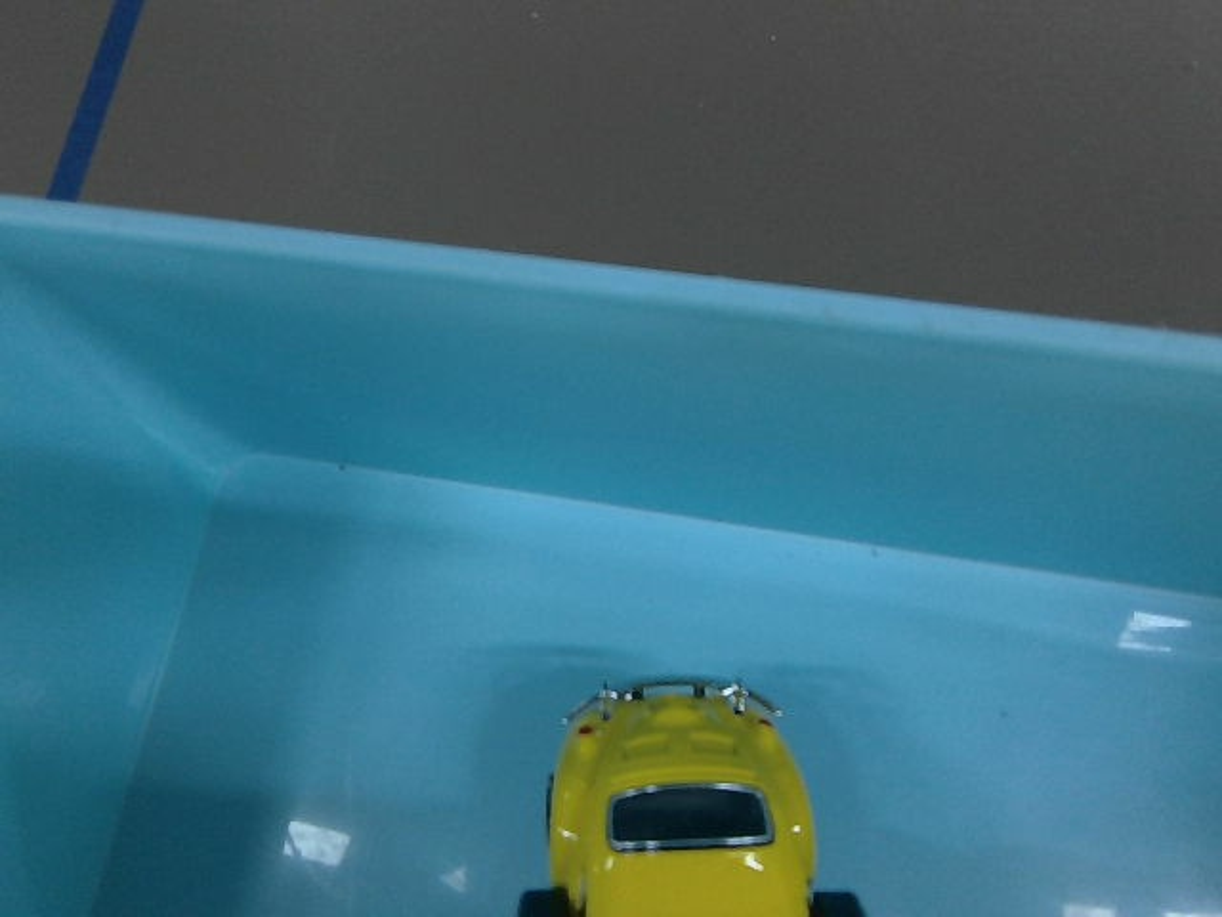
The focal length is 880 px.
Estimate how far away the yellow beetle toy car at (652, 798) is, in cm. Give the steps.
True size ≈ 4.7 cm
Edges: (548, 798), (808, 798)
Size in the image = 808 - 548 = 260 px
Depth = focal length × true size / size in the image = 880 × 4.7 / 260 = 15.9 cm
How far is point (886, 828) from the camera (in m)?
0.20
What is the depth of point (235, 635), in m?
0.22
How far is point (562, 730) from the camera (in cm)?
20.8
